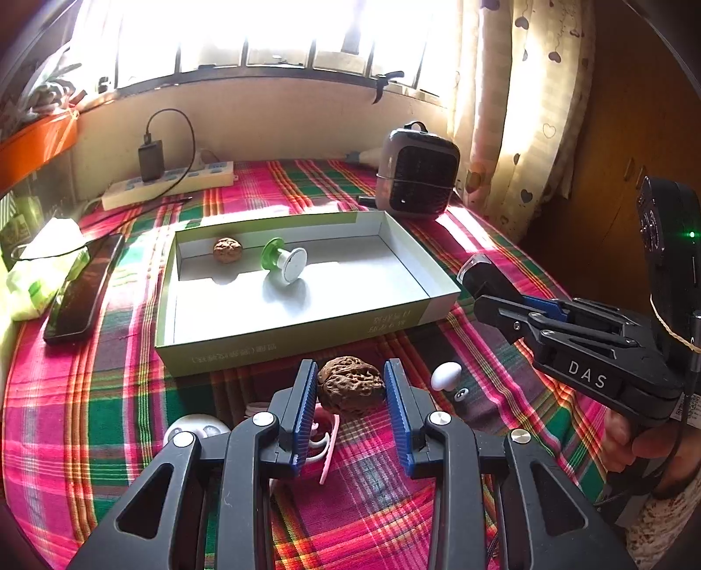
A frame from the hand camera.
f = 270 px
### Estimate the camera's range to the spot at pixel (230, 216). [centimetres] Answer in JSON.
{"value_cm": 32.0}

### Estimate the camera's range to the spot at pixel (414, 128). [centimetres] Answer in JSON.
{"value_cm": 40.5}

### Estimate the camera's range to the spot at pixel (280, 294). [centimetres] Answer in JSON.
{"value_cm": 23.4}

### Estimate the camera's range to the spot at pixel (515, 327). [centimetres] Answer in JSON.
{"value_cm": 13.6}

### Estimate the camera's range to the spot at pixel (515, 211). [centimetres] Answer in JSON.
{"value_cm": 81.3}

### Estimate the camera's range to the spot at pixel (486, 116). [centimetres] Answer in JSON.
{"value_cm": 40.0}

